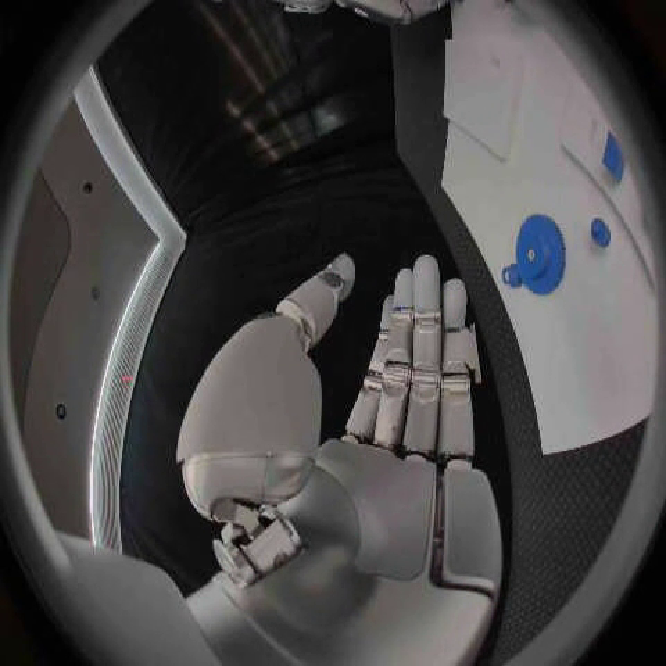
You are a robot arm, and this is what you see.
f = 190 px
At what distance from the camera does the point at (287, 231) appear in millimetres? Answer: 912 millimeters
Estimate, in the real 3D scene, the distance from the point at (264, 156) to the point at (319, 176). (in millimetres) Answer: 391 millimeters
Camera distance of the point at (200, 271) in millimetres? Answer: 1033 millimeters
The point at (264, 156) — depth in millimetres? Answer: 960 millimeters
Distance of the point at (319, 176) from the lens in millimetres? Answer: 1006 millimeters
Give me the depth of the point at (447, 147). (in millimetres) Answer: 221 millimeters
With the point at (188, 168) as zero, what's the depth of the point at (188, 200) in millimetres? Answer: 179 millimeters
